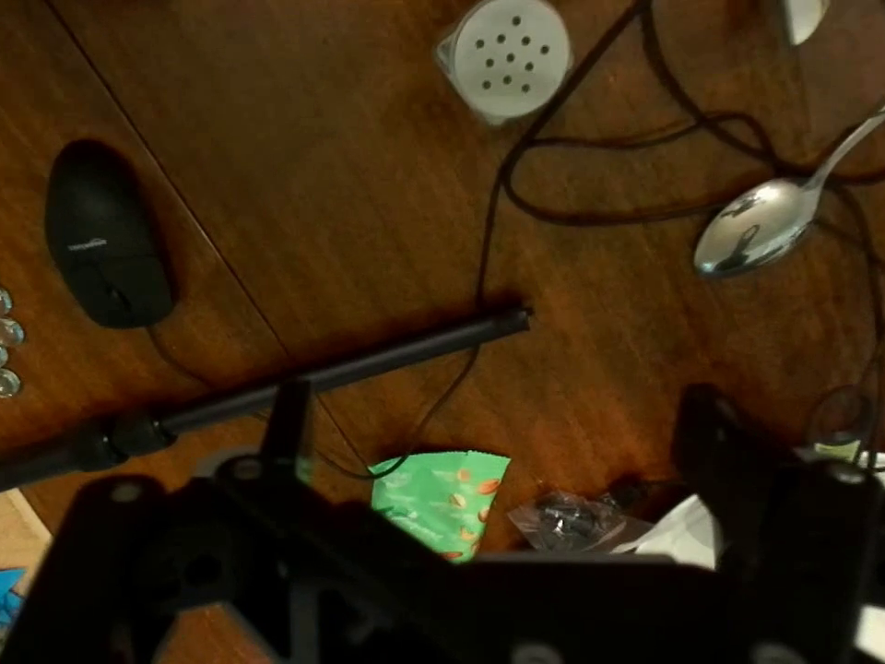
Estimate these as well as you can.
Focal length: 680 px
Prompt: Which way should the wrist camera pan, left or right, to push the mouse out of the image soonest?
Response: right

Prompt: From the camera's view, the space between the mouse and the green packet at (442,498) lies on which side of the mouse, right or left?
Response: right

